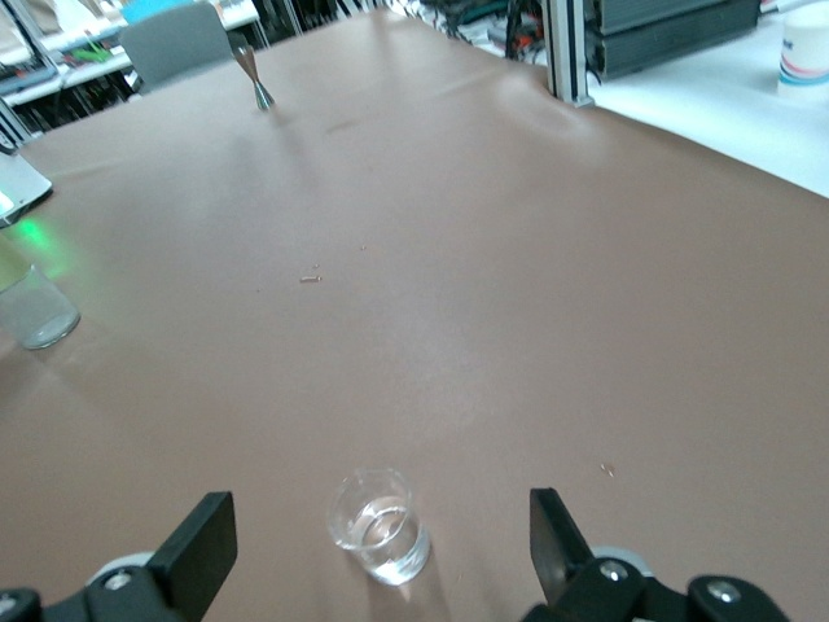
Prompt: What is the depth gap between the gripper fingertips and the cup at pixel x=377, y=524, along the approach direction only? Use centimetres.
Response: 15.9

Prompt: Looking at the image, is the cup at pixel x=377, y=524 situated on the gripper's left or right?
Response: left

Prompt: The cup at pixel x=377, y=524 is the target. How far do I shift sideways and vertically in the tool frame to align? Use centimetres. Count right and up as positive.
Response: [-1.5, -10.0]

